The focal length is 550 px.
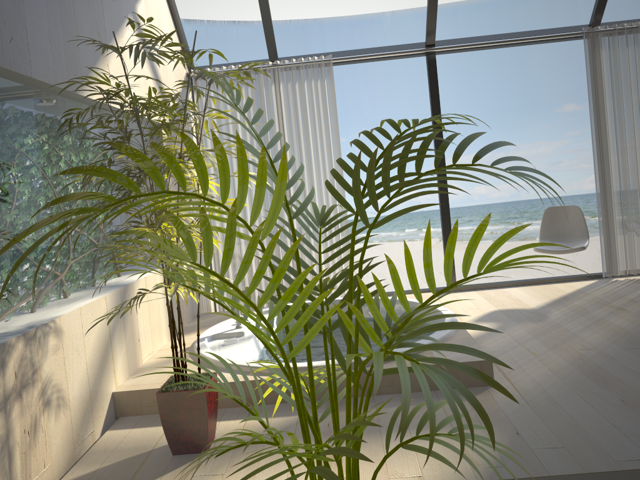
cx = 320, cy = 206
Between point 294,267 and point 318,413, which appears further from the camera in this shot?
point 294,267

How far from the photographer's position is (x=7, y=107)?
2110mm

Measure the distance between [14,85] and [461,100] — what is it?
13.6m

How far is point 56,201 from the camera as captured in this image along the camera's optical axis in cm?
75

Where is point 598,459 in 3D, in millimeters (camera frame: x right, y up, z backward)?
(943, -854, -1873)

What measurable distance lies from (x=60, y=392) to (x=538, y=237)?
1396cm

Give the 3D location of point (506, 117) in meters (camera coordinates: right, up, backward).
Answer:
(4.88, 2.34, -14.46)

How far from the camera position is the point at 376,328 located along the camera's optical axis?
1.33 meters

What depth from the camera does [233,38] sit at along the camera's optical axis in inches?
564

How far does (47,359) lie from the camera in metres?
2.14

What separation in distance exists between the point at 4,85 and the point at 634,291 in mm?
4251

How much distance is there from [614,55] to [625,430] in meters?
3.52

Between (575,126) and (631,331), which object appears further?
(575,126)

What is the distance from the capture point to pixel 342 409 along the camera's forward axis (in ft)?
8.22

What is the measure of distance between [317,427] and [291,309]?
0.30m

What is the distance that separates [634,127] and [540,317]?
1.96 m

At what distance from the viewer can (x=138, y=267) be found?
3.28m

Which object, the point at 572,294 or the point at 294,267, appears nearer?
the point at 572,294

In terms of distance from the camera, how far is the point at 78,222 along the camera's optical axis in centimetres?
83

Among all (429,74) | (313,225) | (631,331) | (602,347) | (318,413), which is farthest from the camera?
(429,74)

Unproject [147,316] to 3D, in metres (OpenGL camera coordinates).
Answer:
(-1.00, -0.64, -3.23)

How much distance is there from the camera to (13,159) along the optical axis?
2118 mm

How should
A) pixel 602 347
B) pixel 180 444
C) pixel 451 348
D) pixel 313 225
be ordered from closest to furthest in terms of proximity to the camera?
pixel 451 348, pixel 313 225, pixel 180 444, pixel 602 347
